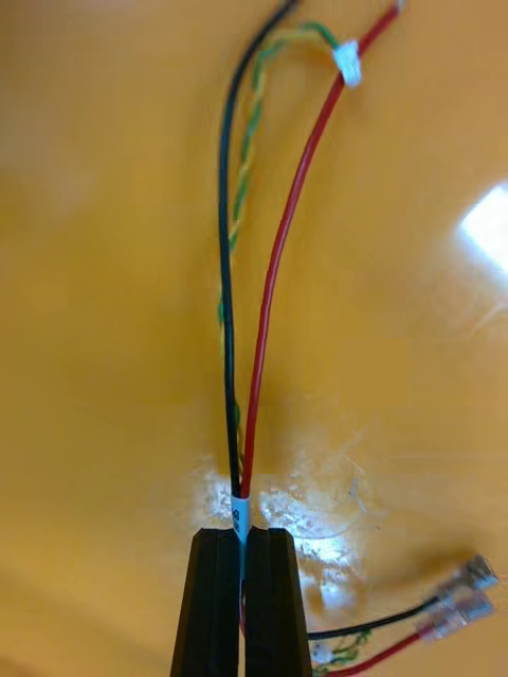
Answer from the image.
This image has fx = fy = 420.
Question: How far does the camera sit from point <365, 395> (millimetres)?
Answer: 103 millimetres.

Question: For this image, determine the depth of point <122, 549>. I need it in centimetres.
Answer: 12.8 centimetres.

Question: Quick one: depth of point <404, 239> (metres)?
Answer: 0.088 metres.

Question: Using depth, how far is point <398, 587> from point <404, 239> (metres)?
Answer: 0.106 metres.

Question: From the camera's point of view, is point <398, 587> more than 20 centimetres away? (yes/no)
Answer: No.

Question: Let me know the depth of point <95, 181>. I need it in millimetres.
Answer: 88 millimetres.

